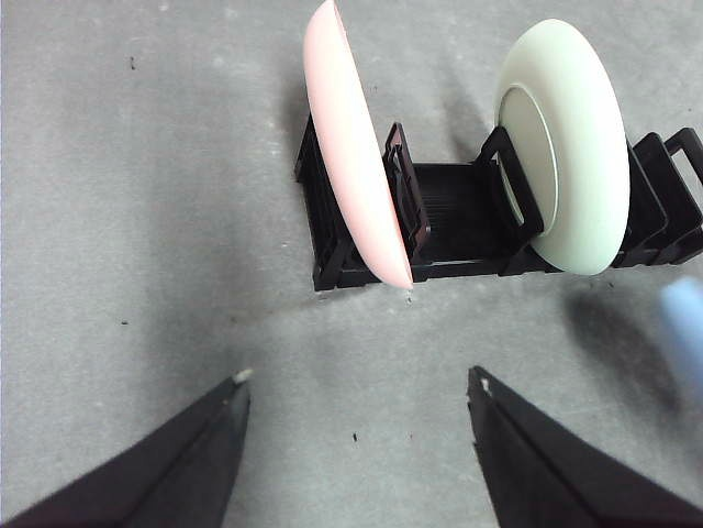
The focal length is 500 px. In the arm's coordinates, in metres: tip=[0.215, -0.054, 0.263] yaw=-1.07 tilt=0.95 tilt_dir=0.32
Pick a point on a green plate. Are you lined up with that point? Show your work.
Green plate: at (571, 154)
Going straight down, the gripper lands at: (271, 508)
Error right in the image ≈ 0.160 m
Error up in the image ≈ 0.193 m
Image right, in the arm's axes = (cos(yaw), sin(yaw)) = (cos(-1.07), sin(-1.07)) = (0.480, -0.877)
Image up, in the arm's axes = (-sin(yaw), cos(yaw)) = (0.877, 0.480)
Move = error right * image right + error up * image up = 0.160 * (0.480, -0.877) + 0.193 * (0.877, 0.480) = (0.246, -0.048) m
Goal = tip + move = (0.215, -0.054) + (0.246, -0.048) = (0.461, -0.102) m
Distance to move = sqrt(0.246^2 + (-0.048)^2) = 0.251 m
Lined up (within 0.02 m)? 0.251 >= 0.02, so no
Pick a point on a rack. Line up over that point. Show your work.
Rack: at (460, 215)
Going straight down, the gripper lands at: (271, 508)
Error right in the image ≈ 0.149 m
Error up in the image ≈ 0.248 m
Image right, in the arm's axes = (cos(yaw), sin(yaw)) = (cos(-1.07), sin(-1.07)) = (0.480, -0.877)
Image up, in the arm's axes = (-sin(yaw), cos(yaw)) = (0.877, 0.480)
Move = error right * image right + error up * image up = 0.149 * (0.480, -0.877) + 0.248 * (0.877, 0.480) = (0.289, -0.012) m
Goal = tip + move = (0.215, -0.054) + (0.289, -0.012) = (0.504, -0.066) m
Distance to move = sqrt(0.289^2 + (-0.012)^2) = 0.289 m
Lined up already (within 0.02 m)? 0.289 >= 0.02, so no
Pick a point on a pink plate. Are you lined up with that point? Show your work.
Pink plate: at (353, 143)
Going straight down, the gripper lands at: (271, 508)
Error right in the image ≈ 0.014 m
Error up in the image ≈ 0.160 m
Image right, in the arm's axes = (cos(yaw), sin(yaw)) = (cos(-1.07), sin(-1.07)) = (0.480, -0.877)
Image up, in the arm's axes = (-sin(yaw), cos(yaw)) = (0.877, 0.480)
Move = error right * image right + error up * image up = 0.014 * (0.480, -0.877) + 0.160 * (0.877, 0.480) = (0.147, 0.065) m
Goal = tip + move = (0.215, -0.054) + (0.147, 0.065) = (0.362, 0.011) m
Distance to move = sqrt(0.147^2 + 0.065^2) = 0.161 m
Lined up (within 0.02 m)? 0.161 >= 0.02, so no
